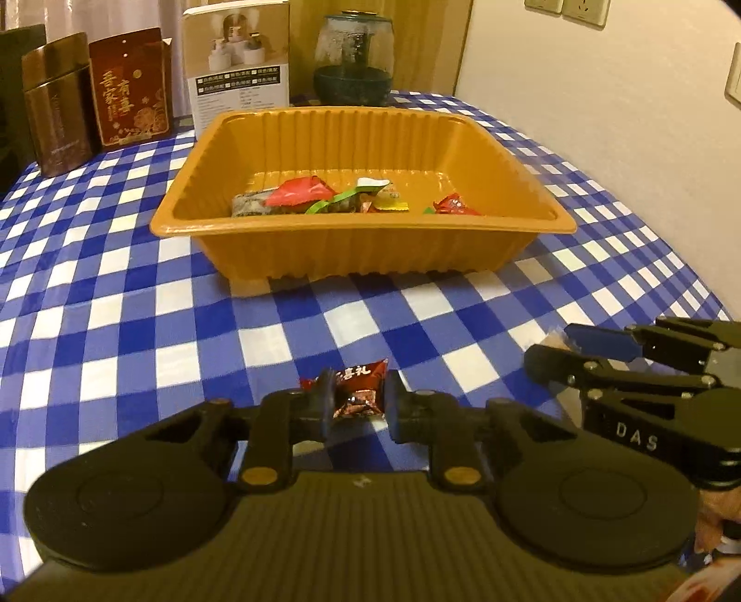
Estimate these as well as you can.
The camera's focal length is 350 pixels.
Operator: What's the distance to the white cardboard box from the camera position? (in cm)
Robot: 33.7
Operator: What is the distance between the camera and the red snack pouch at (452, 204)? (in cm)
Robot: 28.8
